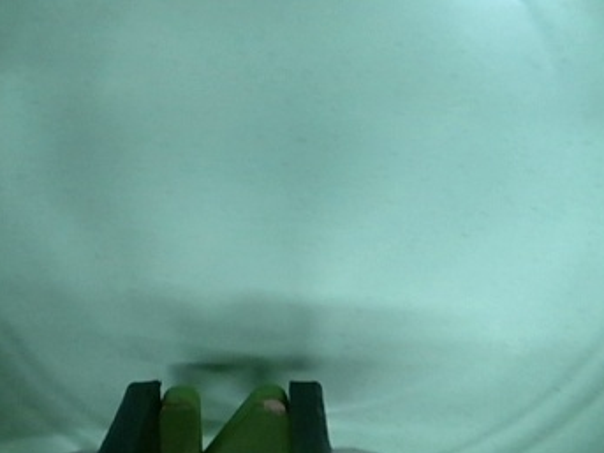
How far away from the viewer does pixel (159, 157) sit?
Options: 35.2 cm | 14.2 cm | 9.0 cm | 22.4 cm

14.2 cm

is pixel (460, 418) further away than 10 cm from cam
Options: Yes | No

Yes

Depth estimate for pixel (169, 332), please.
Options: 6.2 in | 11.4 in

6.2 in

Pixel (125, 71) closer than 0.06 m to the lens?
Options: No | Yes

No

